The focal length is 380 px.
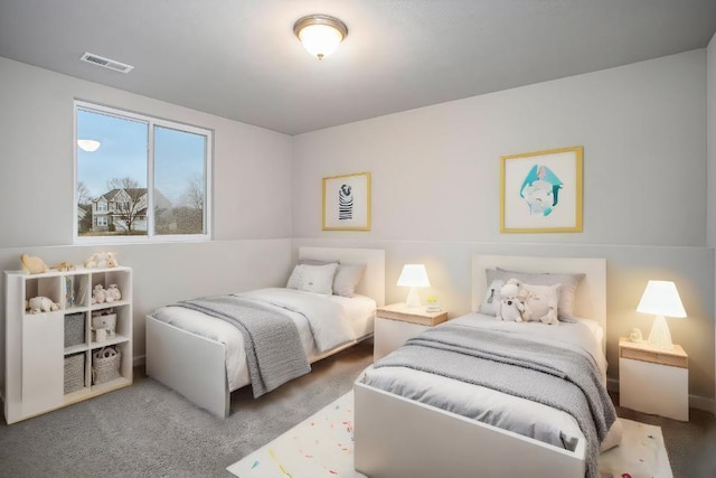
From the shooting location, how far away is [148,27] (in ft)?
7.70

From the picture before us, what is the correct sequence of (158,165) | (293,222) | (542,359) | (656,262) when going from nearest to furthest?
(542,359)
(656,262)
(158,165)
(293,222)

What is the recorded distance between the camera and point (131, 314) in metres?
3.05

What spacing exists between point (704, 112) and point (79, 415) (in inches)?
187

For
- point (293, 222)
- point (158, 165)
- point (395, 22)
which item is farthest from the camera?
point (293, 222)

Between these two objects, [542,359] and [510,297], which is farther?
[510,297]

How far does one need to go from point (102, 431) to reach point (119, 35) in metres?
2.51

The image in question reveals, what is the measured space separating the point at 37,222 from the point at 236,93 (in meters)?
1.91

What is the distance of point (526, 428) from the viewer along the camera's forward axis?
4.89ft

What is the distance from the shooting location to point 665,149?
275 cm

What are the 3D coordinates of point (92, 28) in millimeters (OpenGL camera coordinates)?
(-1667, 1319, -2357)

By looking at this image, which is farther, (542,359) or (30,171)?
(30,171)

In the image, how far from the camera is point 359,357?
3723 mm

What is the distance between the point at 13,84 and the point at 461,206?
3768 mm

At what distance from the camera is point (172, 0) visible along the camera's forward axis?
6.81 ft

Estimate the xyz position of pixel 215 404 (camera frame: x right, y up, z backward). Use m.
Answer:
(-0.95, -1.11, -2.51)

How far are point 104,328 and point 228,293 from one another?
1.32 metres

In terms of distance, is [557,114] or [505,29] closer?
[505,29]

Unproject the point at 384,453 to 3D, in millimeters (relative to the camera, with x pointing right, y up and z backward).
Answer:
(127, -1038, -1815)

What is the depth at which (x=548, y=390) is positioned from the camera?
5.47 ft

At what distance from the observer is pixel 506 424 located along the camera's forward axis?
153 centimetres

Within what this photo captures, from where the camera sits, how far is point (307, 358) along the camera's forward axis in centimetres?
300

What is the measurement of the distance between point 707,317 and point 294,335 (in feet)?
9.65
